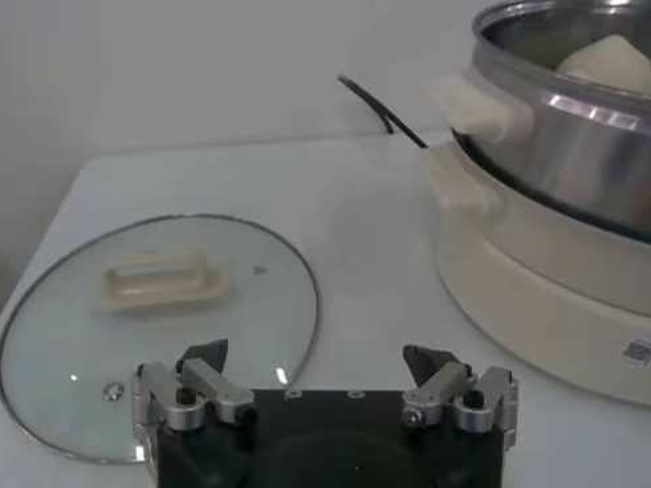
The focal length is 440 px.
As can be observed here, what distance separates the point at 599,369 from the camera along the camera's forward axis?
0.334 metres

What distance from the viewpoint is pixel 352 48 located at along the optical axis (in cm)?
59.9

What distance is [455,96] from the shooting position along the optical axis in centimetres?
30.5

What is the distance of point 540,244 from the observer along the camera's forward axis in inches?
12.35

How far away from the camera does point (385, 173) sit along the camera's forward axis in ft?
1.984

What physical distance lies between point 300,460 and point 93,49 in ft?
1.933

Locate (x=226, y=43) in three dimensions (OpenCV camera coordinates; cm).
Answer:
(-13.1, -26.3, 56.3)

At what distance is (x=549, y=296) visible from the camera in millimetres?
328

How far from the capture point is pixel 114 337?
1.199 feet

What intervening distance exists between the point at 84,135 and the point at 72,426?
0.439 meters

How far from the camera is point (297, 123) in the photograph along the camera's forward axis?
65.3cm

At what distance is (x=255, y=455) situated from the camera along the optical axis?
0.130 m

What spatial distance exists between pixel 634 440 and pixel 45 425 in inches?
16.87

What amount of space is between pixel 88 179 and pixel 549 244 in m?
0.551

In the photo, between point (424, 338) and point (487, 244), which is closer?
point (487, 244)

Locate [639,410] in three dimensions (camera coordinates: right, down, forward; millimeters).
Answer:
(238, 126, 346)

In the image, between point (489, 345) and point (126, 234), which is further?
point (126, 234)

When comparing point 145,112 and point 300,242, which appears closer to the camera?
point 300,242

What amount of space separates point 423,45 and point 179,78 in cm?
34.0

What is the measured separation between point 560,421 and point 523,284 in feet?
0.346

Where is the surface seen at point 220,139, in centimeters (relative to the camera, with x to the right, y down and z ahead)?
(-15.7, -15.5, 64.3)

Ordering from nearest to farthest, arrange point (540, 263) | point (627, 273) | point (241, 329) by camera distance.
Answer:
point (627, 273) < point (540, 263) < point (241, 329)

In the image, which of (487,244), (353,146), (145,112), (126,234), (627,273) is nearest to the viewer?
(627,273)
